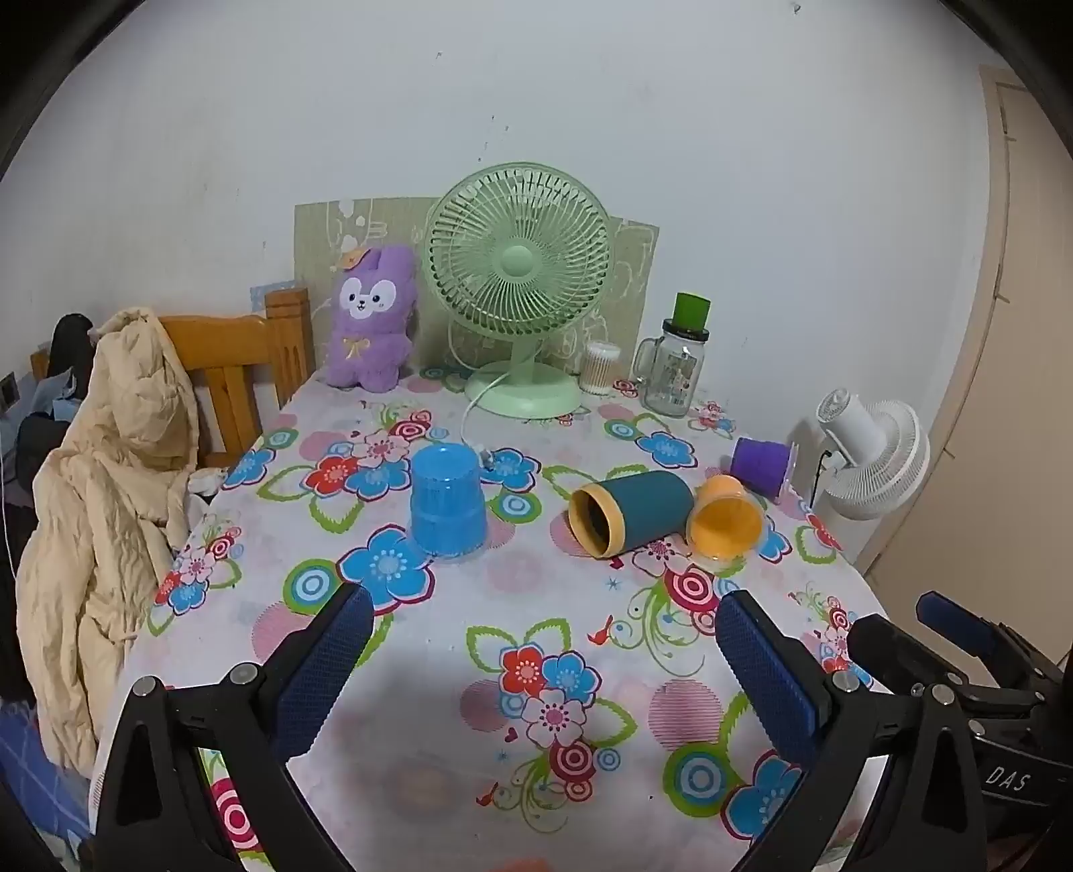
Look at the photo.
**Question:** If a gripper meant to grasp the rightmost of the orange cup at pixel (724, 525) or the green desk fan in the image slipped onto the other one, which did it end up grasping?
**Answer:** the green desk fan

**Question:** Suppose a coordinate system puts the green lid at a higher x than the purple plush toy. Toward which image side, right or left, does x increase?
**Answer:** right

**Question:** If a gripper can open just wide enough to grasp the purple plush toy, can it open wide enough to grasp the blue cup at pixel (448, 522)?
**Answer:** yes

**Question:** Which side, right or left, should the arm veer to deliberately nudge the purple plush toy?
**Answer:** left

**Question:** If the blue cup at pixel (448, 522) were laid flat and centered on top of the purple plush toy, would it overhang the edges?
**Answer:** no

**Question:** Approaching the green lid to sweep it over to the green desk fan: come at it from the left or right, in camera terms?
**Answer:** right

